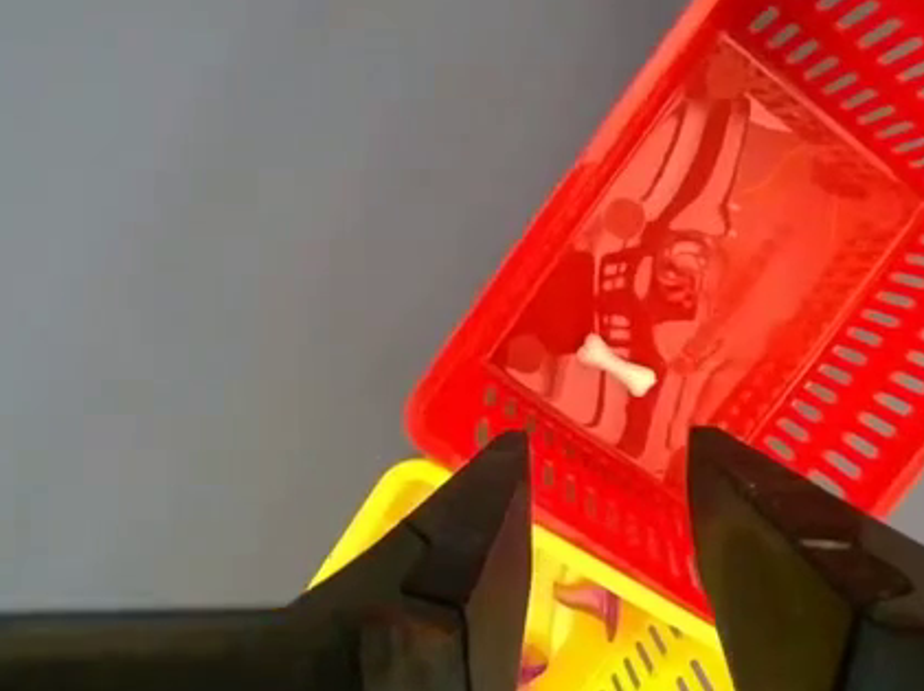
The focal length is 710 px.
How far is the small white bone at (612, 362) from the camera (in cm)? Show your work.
True span ~ 2.4 cm
Edges: (584, 344), (650, 387)
Apparent span = sqrt((650 - 584)**2 + (387 - 344)**2) = 79 px
Distance = focal length * true span / apparent span = 710 * 2.4 / 79 = 21.6 cm
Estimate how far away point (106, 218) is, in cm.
20.5
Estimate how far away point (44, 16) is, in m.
0.195
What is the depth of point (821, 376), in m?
0.219
